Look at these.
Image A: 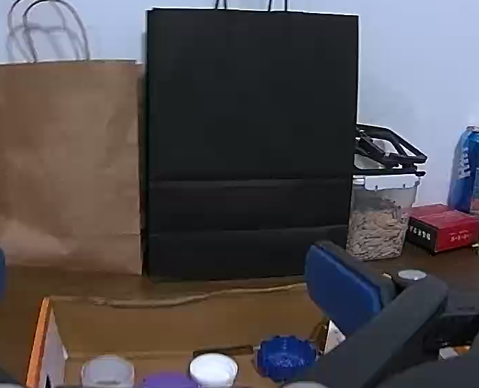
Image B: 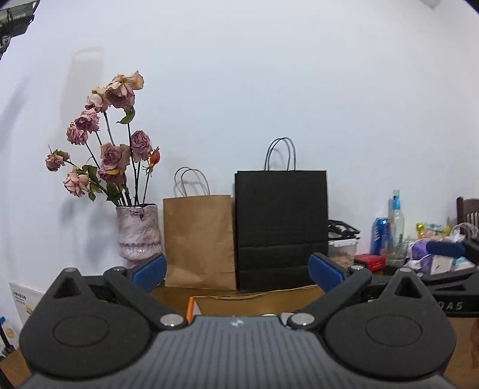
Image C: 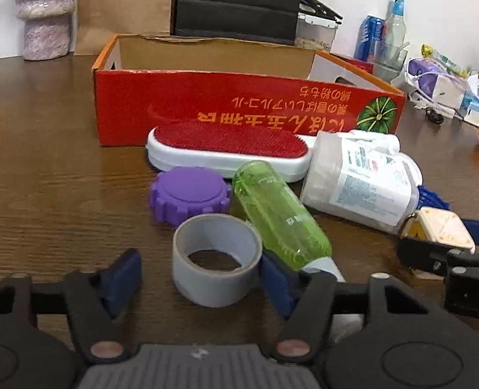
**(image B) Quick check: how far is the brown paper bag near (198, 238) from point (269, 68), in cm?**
60.9 centimeters

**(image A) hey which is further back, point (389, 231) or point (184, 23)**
point (389, 231)

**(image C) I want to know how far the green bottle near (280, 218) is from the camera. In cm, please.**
17.9 centimeters

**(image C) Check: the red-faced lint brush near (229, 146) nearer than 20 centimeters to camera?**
no

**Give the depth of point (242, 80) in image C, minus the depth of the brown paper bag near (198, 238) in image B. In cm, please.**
-35.5 centimeters

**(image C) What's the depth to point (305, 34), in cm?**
63.4 centimeters

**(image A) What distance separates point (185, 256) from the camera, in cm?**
62.8 centimeters

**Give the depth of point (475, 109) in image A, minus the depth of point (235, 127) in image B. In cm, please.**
10.6 centimeters

